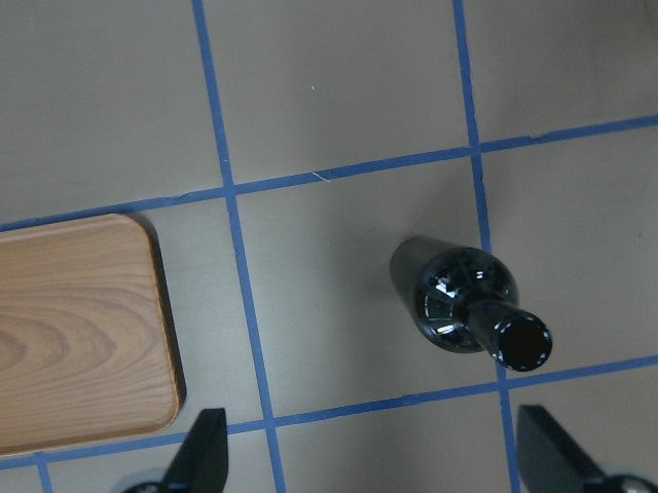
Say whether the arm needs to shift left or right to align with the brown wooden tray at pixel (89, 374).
left
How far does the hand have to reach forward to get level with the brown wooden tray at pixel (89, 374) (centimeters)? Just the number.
31.1
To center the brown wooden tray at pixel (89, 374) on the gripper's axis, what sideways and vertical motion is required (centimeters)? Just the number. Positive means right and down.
[-26.0, 10.7]
